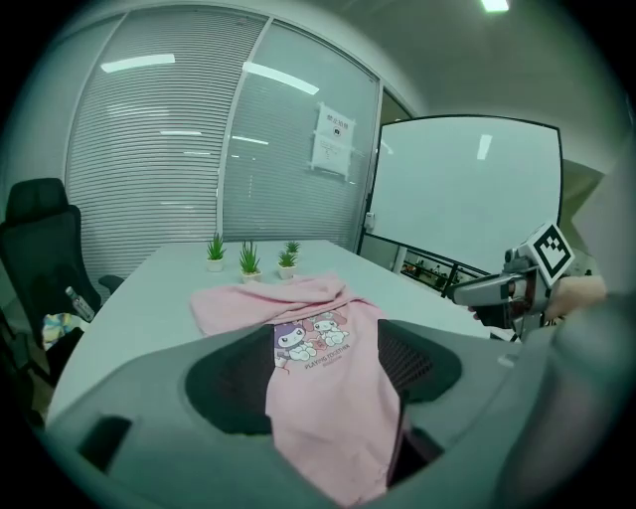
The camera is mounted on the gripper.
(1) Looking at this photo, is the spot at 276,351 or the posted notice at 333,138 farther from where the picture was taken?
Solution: The posted notice at 333,138
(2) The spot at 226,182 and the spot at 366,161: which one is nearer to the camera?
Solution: The spot at 226,182
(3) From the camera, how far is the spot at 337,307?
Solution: 364 mm
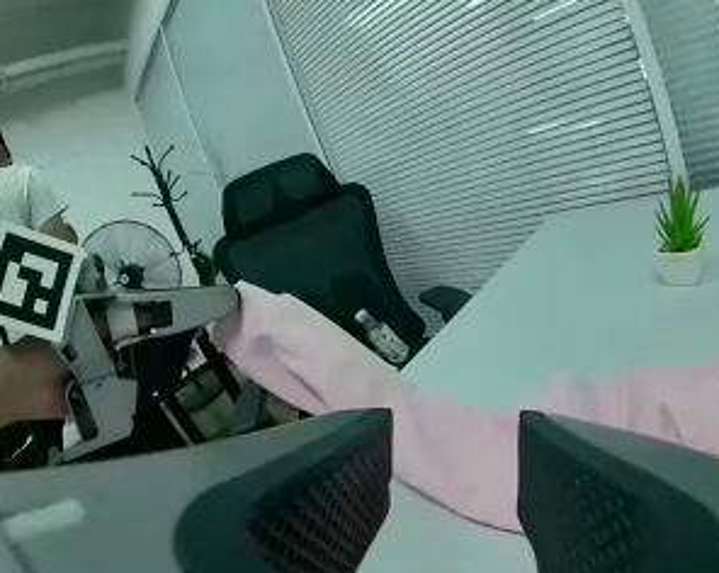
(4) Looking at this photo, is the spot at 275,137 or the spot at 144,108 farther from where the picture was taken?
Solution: The spot at 144,108
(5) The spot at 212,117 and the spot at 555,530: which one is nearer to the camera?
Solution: The spot at 555,530
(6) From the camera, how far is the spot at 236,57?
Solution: 1488 mm
